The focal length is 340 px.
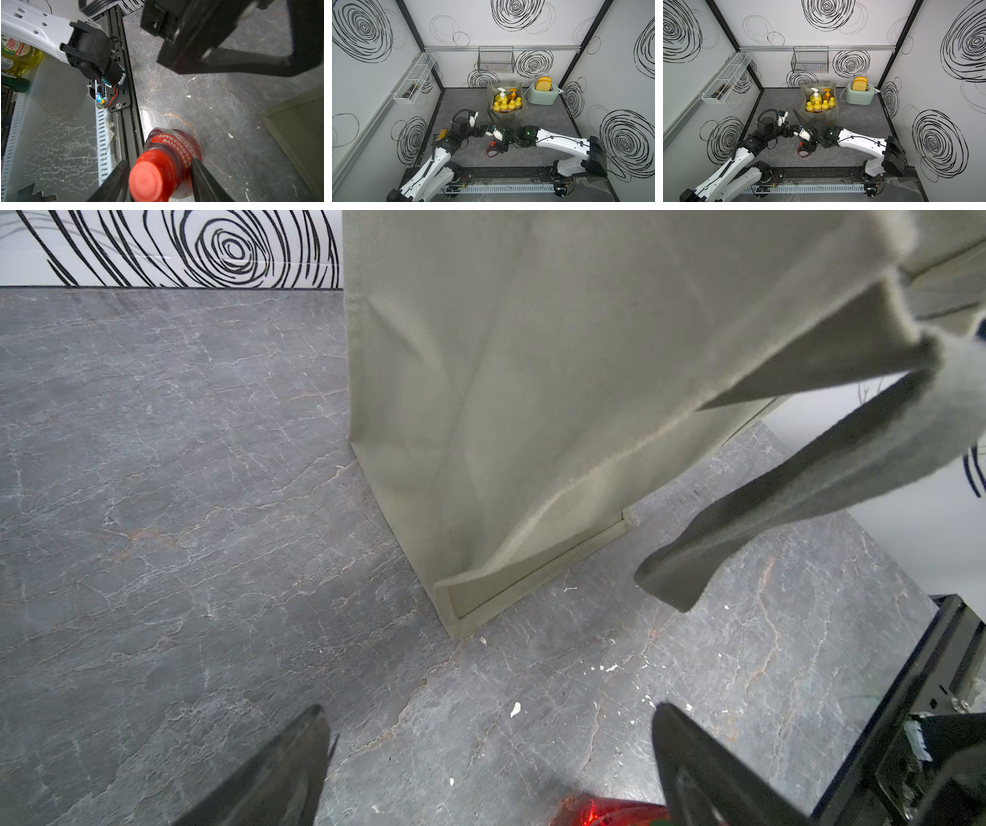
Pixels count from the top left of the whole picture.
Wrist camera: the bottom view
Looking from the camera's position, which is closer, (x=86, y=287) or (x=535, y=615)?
(x=535, y=615)

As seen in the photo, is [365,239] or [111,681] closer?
[365,239]

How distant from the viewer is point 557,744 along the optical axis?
0.873 feet

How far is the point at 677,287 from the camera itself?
7.5 centimetres

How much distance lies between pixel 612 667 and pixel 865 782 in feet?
0.88

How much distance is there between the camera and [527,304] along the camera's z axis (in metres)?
0.12

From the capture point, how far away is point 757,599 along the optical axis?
401mm

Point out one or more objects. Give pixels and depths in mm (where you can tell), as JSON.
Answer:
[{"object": "shopping bag", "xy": [505, 395]}, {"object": "tabletop", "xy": [160, 475], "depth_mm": 279}]

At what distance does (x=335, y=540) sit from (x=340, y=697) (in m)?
0.12

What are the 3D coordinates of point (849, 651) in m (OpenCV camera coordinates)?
(0.420, 0.142, 0.401)

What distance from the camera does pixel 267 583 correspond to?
0.865 ft

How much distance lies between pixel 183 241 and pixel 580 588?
1.856 ft

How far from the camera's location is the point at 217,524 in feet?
0.90

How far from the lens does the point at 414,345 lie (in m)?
0.20

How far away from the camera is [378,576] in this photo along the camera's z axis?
0.952 ft

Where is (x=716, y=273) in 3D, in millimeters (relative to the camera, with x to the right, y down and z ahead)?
(45, -46, 69)

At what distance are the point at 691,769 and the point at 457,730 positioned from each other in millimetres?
210

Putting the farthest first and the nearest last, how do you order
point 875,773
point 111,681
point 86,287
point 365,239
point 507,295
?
point 86,287
point 875,773
point 111,681
point 365,239
point 507,295
